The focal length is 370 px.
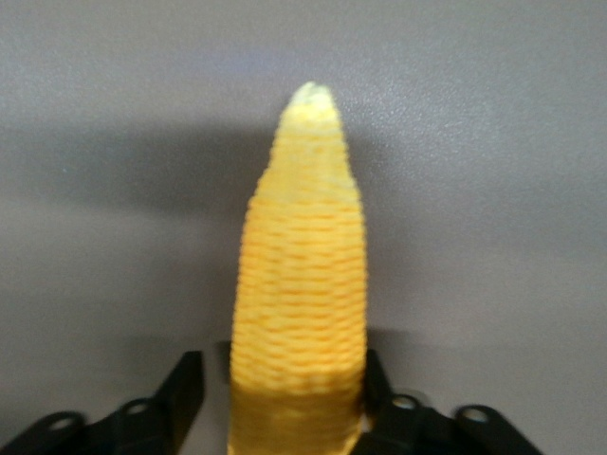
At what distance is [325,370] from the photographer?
0.382 feet

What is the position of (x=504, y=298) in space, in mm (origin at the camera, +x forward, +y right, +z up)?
(145, 79, -27)

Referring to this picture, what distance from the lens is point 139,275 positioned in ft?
0.479

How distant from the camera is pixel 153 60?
128mm

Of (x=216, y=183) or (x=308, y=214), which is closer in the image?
(x=308, y=214)

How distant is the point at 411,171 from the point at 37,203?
14.3 cm

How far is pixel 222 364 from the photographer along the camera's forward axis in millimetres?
155

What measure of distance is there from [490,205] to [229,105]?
103mm

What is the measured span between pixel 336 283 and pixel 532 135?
0.293 ft

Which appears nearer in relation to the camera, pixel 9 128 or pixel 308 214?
pixel 308 214

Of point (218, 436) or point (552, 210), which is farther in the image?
point (218, 436)

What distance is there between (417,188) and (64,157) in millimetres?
132

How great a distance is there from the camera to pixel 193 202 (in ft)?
0.457

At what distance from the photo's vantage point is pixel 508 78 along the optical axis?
126 millimetres

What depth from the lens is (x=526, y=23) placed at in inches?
4.81

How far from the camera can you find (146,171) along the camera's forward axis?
5.39 inches

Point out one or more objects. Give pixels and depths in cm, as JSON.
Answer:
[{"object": "corn", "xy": [302, 275], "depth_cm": 11.1}]

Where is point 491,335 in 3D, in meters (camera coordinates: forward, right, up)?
(0.148, 0.076, -0.043)
